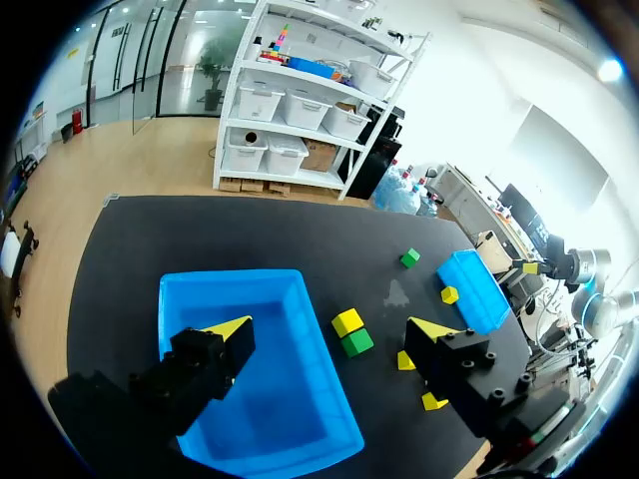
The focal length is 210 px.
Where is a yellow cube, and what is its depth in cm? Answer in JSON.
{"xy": [346, 321], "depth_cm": 28.0}
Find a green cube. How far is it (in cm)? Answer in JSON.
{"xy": [357, 341], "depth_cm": 26.6}
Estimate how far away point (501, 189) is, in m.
2.470
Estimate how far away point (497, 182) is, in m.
2.530
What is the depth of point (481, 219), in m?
2.485
